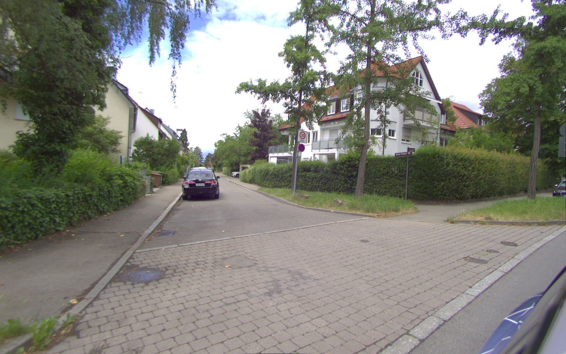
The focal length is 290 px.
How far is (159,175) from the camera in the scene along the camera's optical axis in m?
21.9

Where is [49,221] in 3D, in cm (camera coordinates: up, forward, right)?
(-92, 581, -456)

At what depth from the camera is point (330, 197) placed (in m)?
12.0

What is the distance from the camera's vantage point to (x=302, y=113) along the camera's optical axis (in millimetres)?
17289

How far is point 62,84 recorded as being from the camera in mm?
6499

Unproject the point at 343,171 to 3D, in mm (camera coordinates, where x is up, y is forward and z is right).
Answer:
(114, 17862, 3902)

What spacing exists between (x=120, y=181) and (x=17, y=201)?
4712 mm

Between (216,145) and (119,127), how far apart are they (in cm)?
3383

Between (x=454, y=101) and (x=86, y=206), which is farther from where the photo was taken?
(x=454, y=101)

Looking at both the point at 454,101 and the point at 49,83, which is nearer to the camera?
the point at 49,83

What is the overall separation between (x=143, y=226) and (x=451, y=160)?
14.0 meters

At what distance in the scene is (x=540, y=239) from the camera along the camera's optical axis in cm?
704

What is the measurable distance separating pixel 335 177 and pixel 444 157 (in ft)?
20.1

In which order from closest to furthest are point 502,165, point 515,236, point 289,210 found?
point 515,236 → point 289,210 → point 502,165

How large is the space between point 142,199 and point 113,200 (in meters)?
4.03

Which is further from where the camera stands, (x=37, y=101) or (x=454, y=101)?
(x=454, y=101)

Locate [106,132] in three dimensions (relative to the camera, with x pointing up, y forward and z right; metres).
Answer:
(2.74, 20.34, -11.98)

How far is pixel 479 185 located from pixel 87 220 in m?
17.5

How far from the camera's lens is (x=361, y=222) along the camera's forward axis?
340 inches

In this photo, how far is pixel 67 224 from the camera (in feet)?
21.3

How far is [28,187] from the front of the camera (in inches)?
231

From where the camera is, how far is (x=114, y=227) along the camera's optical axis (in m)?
7.07

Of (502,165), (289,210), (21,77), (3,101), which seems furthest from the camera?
(502,165)
